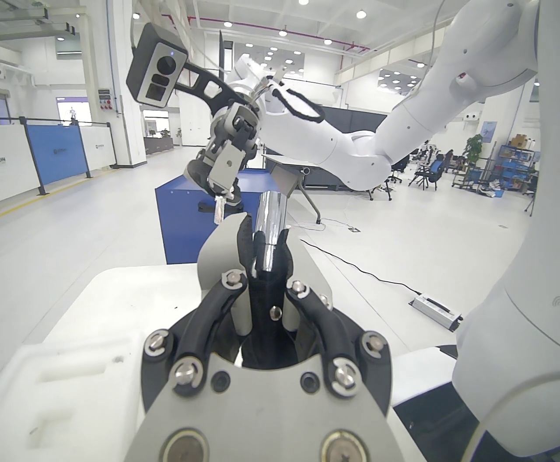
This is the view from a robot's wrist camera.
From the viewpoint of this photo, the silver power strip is 1.280 m away.
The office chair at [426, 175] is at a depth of 5.591 m.
